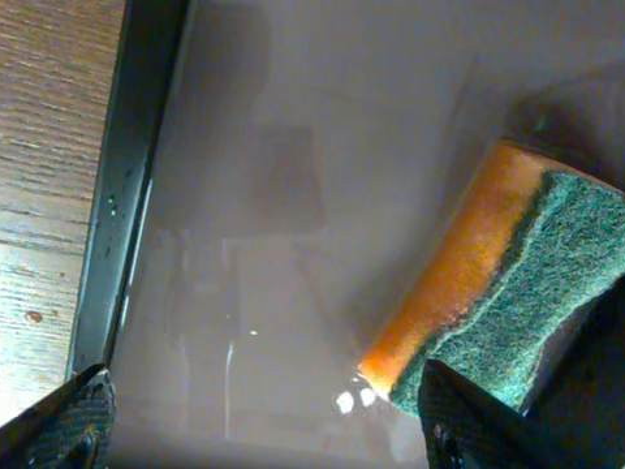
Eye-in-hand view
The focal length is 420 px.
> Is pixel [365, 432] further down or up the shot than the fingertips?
Down
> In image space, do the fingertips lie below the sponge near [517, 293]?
Yes
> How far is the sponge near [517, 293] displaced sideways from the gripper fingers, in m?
Right by 0.076 m
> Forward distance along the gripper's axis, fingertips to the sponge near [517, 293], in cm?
3.6 cm
